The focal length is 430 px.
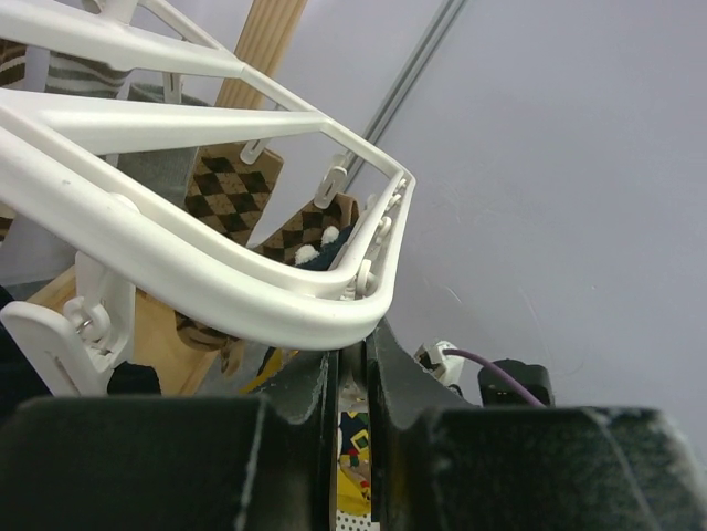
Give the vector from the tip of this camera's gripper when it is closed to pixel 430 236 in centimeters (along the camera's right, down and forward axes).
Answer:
(15.0, -8.4, 76.9)

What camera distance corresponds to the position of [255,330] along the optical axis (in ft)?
0.308

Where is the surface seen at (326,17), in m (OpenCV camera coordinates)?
(-0.057, -0.424, 0.728)

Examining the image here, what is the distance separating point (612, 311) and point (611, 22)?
0.466 metres

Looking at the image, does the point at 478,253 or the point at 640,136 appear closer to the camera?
the point at 640,136

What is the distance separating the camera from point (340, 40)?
2.525 ft

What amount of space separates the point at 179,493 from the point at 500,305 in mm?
873

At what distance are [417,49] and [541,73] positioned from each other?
0.783 ft

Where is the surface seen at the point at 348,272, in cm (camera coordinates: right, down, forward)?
(-0.3, 0.2, 13.1)

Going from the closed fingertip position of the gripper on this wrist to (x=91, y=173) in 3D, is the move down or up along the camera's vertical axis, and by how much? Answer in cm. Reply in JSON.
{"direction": "up", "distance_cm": 4.0}

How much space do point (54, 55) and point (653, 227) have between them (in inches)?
30.76

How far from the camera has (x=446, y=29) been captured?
32.20 inches

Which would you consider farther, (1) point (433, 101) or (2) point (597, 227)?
(1) point (433, 101)

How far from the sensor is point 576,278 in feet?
2.502

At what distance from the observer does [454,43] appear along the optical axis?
0.822 metres

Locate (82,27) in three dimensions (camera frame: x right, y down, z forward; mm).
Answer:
(-129, -112, 199)

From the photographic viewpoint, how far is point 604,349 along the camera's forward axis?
75.2 centimetres

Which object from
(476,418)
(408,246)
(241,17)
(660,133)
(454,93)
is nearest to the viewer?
(476,418)

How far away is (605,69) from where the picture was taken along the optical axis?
0.688 m

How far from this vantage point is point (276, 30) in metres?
0.450

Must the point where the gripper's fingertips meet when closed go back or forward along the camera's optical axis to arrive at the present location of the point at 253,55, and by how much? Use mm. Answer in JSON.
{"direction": "forward", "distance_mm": 318}

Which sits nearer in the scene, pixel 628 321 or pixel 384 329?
pixel 384 329

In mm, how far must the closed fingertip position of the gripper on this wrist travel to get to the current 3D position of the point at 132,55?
198

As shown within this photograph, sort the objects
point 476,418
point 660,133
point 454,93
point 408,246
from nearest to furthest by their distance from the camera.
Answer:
point 476,418
point 660,133
point 454,93
point 408,246

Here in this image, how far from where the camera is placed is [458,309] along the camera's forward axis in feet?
2.969

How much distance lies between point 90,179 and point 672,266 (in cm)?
80.5

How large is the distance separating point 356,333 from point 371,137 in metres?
0.885
